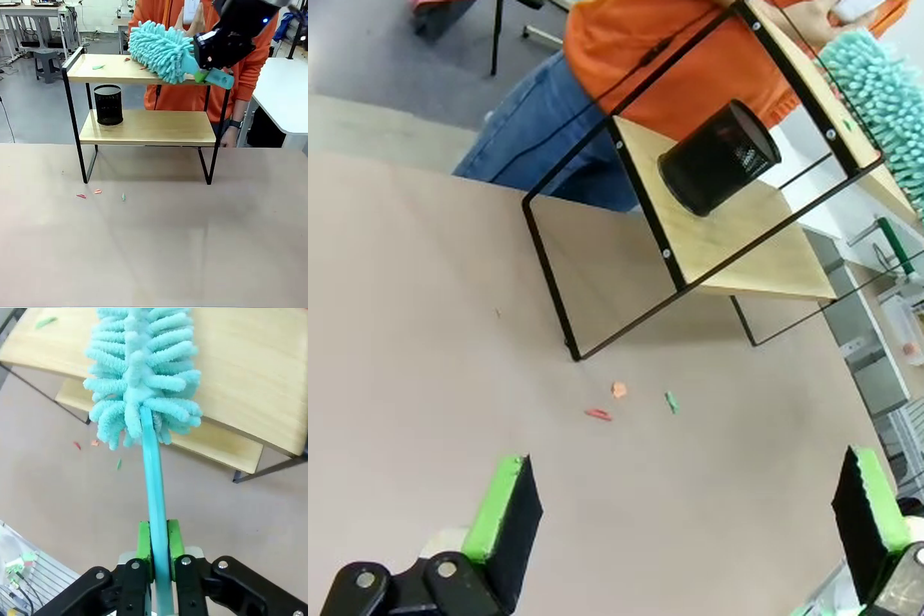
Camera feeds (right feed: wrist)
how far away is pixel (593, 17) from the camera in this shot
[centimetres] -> 65.6
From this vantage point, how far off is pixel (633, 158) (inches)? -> 21.8
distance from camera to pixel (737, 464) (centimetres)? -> 70.8
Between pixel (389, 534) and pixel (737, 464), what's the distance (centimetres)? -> 49.1
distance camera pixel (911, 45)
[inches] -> 99.7
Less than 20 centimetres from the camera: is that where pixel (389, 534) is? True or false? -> false
